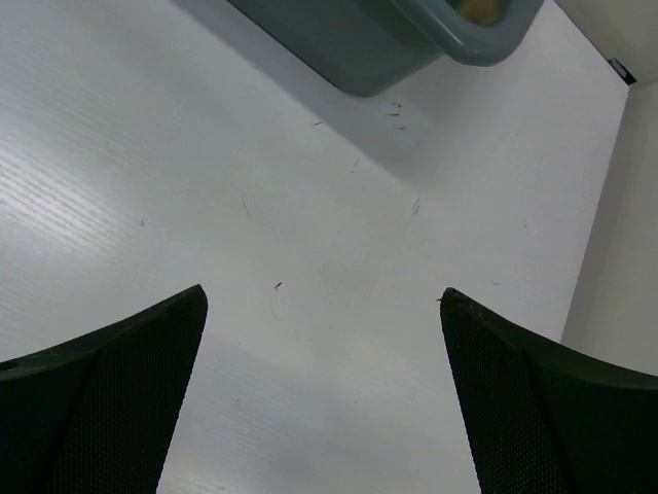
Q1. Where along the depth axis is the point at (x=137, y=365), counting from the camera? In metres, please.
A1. 0.099 m

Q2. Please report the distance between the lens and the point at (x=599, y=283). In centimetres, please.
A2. 46.7 cm

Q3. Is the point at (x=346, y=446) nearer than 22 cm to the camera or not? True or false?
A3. False

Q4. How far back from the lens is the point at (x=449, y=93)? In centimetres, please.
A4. 41.3 cm

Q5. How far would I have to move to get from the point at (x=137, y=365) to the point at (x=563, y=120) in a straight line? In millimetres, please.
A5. 542 mm

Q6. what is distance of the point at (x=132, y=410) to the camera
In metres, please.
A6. 0.096 m

